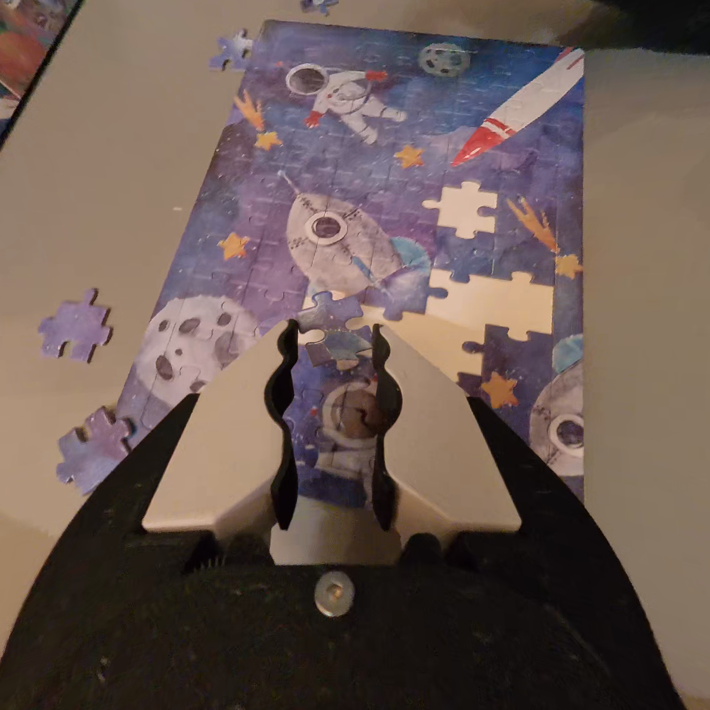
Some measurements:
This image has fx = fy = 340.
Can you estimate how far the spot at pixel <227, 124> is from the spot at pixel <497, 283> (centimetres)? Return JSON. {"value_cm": 18.9}
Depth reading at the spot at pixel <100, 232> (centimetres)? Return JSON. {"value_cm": 18.8}
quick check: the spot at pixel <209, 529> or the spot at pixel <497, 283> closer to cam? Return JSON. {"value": "spot at pixel <209, 529>"}
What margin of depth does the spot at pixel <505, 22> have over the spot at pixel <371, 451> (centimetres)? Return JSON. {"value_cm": 8.5}
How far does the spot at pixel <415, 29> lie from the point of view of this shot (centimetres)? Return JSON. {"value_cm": 23.7}
